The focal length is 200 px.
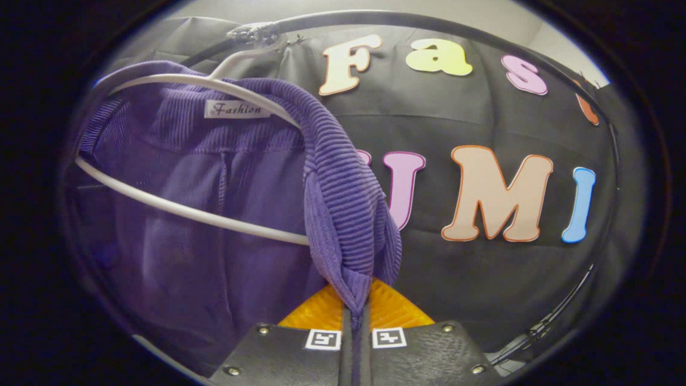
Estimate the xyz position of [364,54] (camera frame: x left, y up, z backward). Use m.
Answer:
(-0.074, 0.622, -0.576)

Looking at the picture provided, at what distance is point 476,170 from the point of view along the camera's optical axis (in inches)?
16.14

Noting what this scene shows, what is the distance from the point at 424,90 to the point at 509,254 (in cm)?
62.6

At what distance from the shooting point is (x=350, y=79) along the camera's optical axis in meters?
0.597

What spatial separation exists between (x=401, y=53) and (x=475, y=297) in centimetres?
98.9

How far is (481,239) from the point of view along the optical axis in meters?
0.418

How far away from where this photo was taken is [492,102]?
39.5cm

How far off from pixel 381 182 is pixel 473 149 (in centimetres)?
28.4

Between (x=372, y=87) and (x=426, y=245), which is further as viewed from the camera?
(x=372, y=87)

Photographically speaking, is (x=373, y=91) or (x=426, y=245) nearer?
(x=426, y=245)

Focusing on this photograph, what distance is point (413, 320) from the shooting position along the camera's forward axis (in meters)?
0.070

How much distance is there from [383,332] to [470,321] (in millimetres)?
671

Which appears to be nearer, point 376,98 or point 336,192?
point 336,192

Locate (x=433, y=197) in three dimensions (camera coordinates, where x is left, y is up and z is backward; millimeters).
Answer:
(-244, -13, -481)

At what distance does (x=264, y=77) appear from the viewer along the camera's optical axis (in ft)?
2.124

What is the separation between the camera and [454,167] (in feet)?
1.478

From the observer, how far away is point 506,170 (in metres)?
0.380
